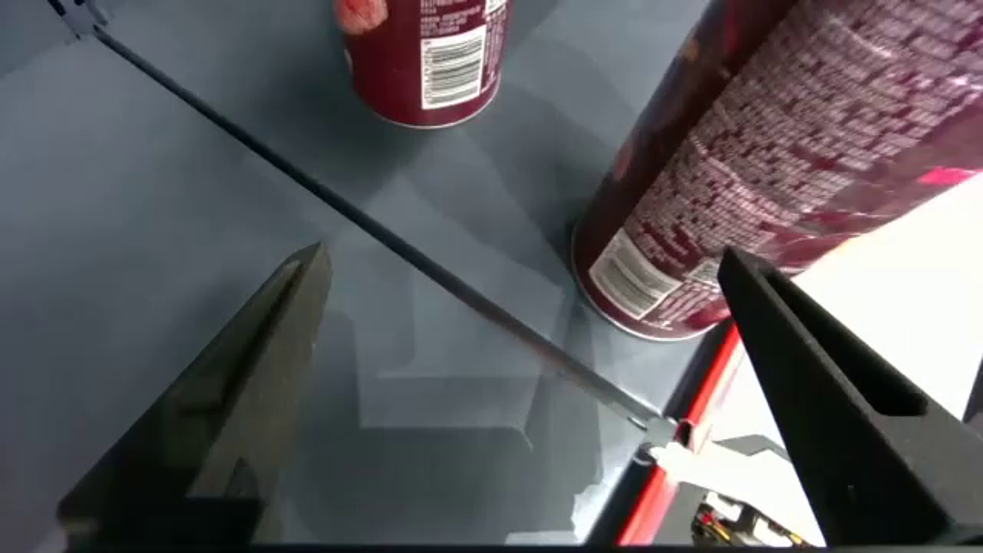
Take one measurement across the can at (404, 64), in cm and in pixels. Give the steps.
Real size ≈ 5.8 cm
Opposite edges: (350, 64), (499, 64)
Size in the image = 499 - 350 = 149 px
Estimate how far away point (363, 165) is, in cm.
20.8
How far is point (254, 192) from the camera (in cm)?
20.0
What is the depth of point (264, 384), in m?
0.087
